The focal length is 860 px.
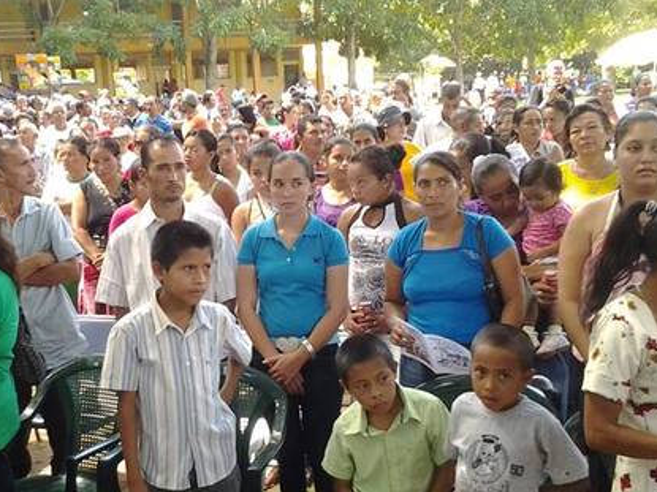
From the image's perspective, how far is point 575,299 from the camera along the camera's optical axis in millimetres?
3201

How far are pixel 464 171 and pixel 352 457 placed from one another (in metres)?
2.92

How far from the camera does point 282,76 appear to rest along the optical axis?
133 feet

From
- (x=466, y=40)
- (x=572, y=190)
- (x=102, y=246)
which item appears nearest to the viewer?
(x=572, y=190)

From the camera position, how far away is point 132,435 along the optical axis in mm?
2650

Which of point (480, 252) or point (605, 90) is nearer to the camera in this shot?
point (480, 252)

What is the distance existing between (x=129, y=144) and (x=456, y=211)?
658cm

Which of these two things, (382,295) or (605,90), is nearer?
(382,295)

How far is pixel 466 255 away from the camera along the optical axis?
3315 mm

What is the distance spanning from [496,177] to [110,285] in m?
1.91

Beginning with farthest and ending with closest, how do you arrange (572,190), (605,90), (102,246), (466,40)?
1. (466,40)
2. (605,90)
3. (102,246)
4. (572,190)

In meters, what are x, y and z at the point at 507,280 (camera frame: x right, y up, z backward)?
(0.67, -0.13, -3.29)

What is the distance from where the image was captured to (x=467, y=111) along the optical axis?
685 centimetres

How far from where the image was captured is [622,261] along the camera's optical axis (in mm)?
2293

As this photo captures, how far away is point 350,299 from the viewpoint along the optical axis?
3902 millimetres

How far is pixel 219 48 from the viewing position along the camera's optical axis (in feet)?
125

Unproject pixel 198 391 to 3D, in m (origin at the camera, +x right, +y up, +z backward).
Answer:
(-0.41, -0.46, -2.70)

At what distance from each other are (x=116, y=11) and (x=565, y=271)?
3113 cm

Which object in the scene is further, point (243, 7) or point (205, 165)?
point (243, 7)

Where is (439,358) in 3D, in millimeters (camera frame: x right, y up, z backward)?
(418, -428, -3313)

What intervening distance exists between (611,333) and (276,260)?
5.48 feet

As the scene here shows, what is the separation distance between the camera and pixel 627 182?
3194 millimetres

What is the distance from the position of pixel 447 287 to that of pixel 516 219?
45.3 inches
